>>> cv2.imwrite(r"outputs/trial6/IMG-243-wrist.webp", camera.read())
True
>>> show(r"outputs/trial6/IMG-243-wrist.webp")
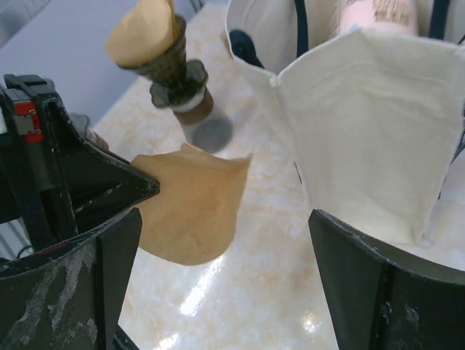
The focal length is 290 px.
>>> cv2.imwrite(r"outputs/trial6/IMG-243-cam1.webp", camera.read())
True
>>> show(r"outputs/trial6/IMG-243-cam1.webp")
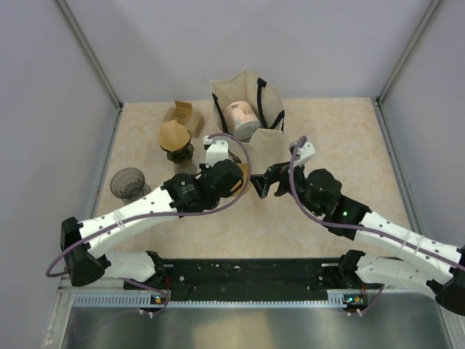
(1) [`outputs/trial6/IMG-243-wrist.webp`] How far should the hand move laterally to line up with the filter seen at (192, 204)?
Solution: In the left-right direction, the filter seen at (192, 204) is displaced from the claw by 2.8 cm left.
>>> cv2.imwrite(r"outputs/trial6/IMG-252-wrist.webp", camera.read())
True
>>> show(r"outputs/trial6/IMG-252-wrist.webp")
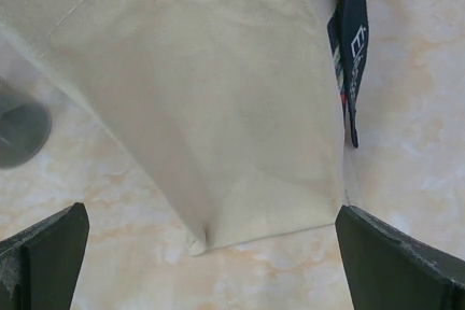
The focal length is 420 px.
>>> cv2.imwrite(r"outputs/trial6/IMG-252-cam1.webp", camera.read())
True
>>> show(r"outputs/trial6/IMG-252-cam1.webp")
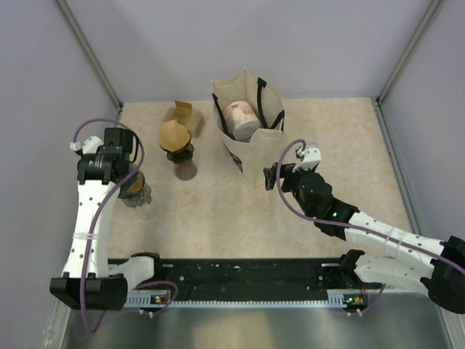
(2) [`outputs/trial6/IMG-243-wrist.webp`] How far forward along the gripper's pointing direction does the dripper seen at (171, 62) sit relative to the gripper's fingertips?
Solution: Along the gripper's pointing direction, the dripper seen at (171, 62) lies ahead of the fingertips by 25.9 cm.
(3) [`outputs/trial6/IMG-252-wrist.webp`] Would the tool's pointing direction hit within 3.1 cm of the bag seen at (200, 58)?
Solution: Yes
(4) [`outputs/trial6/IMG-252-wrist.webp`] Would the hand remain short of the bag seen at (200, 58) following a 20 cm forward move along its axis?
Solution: No
